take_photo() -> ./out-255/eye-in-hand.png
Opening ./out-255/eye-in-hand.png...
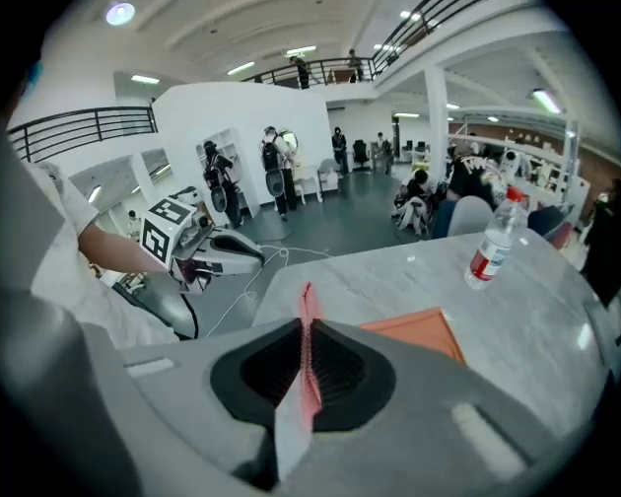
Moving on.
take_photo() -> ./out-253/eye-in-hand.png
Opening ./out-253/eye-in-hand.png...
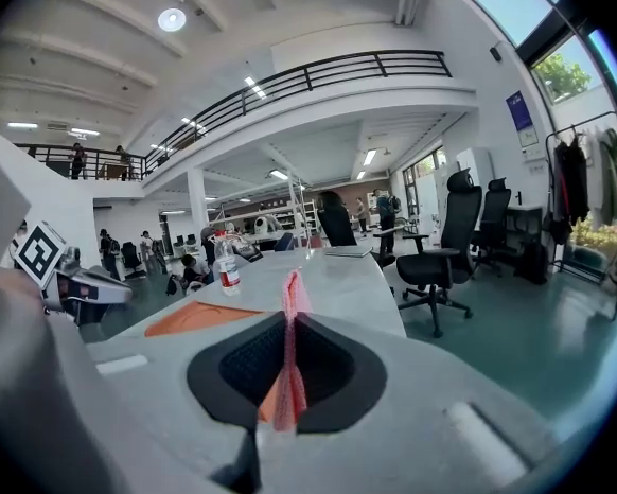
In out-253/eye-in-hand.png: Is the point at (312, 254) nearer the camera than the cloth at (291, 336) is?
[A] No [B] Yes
A
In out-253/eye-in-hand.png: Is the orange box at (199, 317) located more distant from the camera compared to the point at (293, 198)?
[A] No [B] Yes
A
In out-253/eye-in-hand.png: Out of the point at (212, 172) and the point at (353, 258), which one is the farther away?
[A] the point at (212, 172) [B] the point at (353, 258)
A
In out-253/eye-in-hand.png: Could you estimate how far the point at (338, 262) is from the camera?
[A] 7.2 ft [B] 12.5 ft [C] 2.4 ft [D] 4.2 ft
C
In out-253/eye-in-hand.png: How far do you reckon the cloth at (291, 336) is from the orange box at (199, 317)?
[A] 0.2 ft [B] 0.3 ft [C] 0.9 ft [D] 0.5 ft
C
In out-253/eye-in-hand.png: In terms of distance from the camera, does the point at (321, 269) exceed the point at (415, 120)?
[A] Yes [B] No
B
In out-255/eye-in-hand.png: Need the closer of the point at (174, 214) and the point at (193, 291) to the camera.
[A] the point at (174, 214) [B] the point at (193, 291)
A
